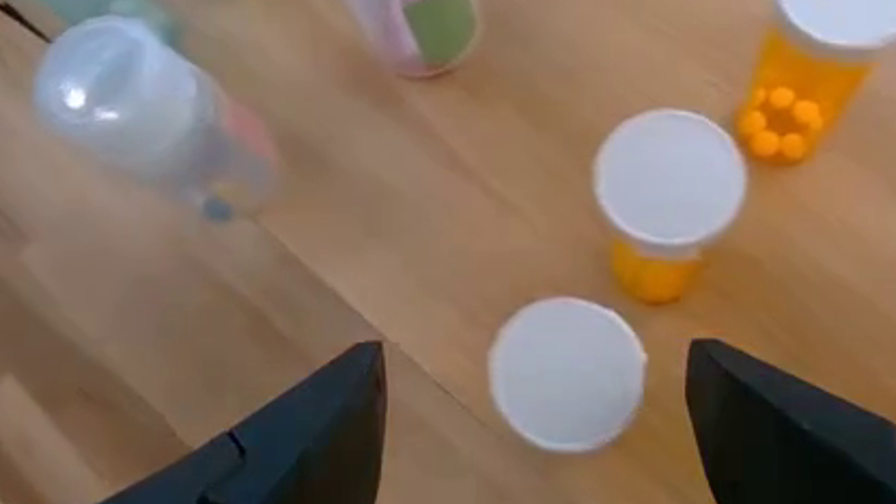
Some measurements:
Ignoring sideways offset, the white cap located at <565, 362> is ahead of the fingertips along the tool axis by 0.7 cm.
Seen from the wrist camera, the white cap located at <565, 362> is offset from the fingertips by 0.4 cm right.
